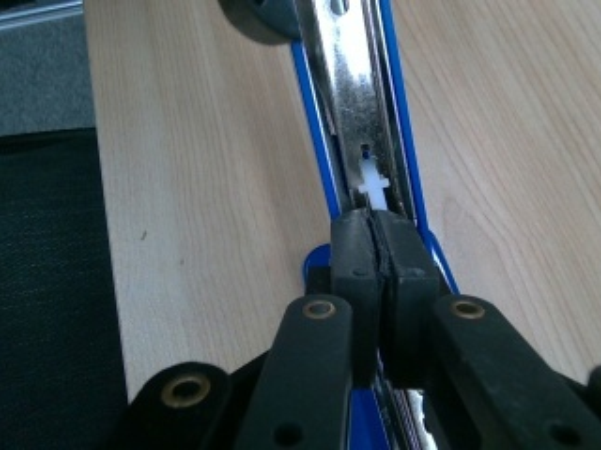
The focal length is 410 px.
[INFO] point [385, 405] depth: 9.1 cm.
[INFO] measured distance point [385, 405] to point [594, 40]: 18.5 cm.
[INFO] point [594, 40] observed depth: 17.0 cm.
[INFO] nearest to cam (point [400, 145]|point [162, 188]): Point [400, 145].
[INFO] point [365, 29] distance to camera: 9.3 cm.
